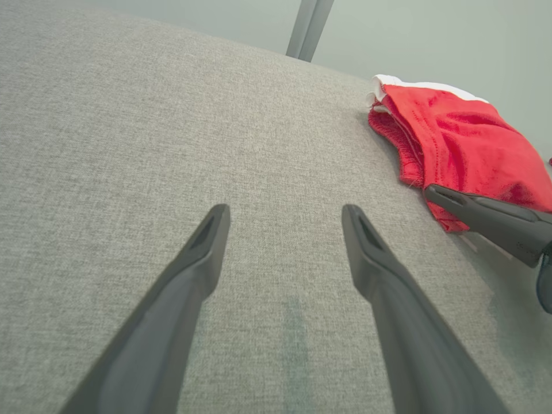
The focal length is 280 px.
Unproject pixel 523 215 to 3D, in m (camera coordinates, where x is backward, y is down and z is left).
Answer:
(-0.171, 0.006, -0.156)

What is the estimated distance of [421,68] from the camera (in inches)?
26.74

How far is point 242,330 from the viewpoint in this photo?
126 mm

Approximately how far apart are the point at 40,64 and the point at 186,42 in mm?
139

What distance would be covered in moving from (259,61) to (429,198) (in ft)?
0.747

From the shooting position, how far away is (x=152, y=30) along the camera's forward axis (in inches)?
11.05

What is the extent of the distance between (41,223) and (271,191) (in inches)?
4.63

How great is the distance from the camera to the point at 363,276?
0.291ft

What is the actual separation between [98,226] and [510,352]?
0.776ft

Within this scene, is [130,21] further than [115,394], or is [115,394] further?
[130,21]

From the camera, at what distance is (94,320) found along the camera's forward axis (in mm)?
112

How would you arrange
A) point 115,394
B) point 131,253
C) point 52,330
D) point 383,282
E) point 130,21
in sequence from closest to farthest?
1. point 115,394
2. point 383,282
3. point 52,330
4. point 131,253
5. point 130,21

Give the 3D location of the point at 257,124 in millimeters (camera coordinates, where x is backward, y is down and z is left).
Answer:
(-217, -64, 14)

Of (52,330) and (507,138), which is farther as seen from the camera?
(507,138)

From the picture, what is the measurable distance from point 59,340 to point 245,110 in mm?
186

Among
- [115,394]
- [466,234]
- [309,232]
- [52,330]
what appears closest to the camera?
[115,394]

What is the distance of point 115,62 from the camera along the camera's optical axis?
0.720 feet

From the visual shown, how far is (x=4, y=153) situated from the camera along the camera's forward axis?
0.140m

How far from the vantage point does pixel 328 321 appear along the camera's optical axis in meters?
0.139

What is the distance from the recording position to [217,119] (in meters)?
0.208

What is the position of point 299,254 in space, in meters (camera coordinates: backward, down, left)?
(-0.156, 0.026, -0.013)

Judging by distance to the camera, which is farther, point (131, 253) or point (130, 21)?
point (130, 21)

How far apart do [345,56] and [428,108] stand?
1.621 feet
